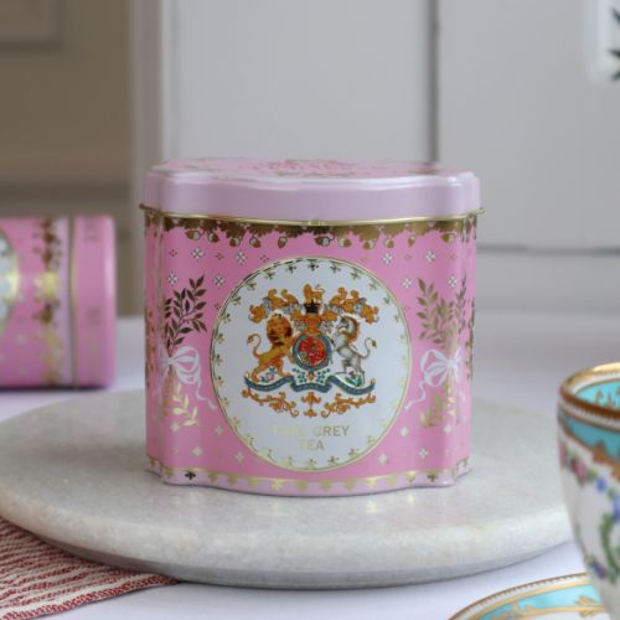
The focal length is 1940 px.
(1) Camera-to-pink tin tea caddy at 309,325 range? Use centimetres.
Solution: 65.3
(2) From this vantage point, how far off is the spot at pixel 106,243? Use centimetres.
Solution: 89.0
(3) Estimate how far from the lens the spot at pixel 360,285 is. Use centimetres.
Solution: 65.7
(4) distance from camera to the tin lid at 310,190? Use centimetres.
Solution: 65.2
